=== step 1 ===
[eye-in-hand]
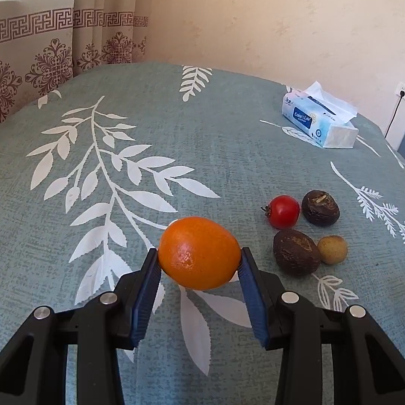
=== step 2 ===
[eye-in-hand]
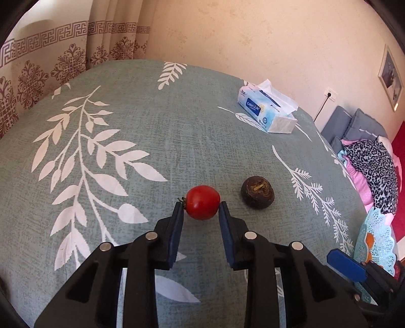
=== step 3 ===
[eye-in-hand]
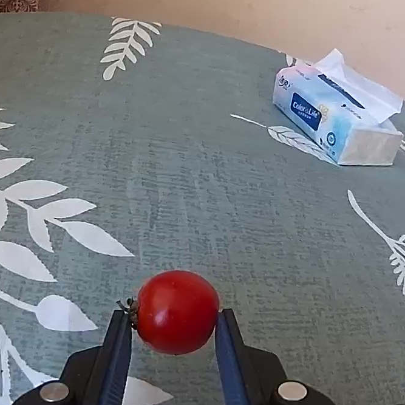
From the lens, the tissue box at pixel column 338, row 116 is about 30.4 centimetres away.
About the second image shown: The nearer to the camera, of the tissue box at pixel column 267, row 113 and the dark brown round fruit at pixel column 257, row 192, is the dark brown round fruit.
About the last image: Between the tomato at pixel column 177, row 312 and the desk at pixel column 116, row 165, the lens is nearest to the tomato.
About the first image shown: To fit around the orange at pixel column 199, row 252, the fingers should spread 4.0 centimetres.
